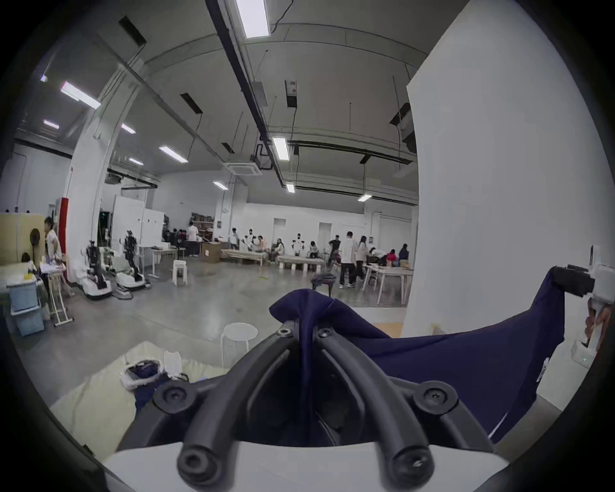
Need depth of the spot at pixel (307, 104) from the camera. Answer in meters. 4.490 m.
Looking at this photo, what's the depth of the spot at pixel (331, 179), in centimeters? 914.1 cm.
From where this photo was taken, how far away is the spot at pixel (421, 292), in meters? 1.216 m.
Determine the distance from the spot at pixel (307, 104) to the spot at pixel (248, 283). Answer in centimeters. 558.7 cm.
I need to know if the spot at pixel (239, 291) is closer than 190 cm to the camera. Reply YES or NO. NO.
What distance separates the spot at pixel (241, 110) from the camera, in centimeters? 471.7 cm.
